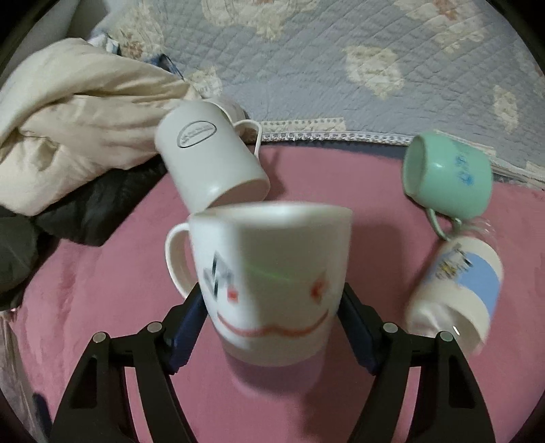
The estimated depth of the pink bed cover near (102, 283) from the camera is 188 millimetres.
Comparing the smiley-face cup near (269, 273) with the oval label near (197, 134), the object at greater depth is the oval label.
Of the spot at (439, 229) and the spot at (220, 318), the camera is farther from the spot at (439, 229).
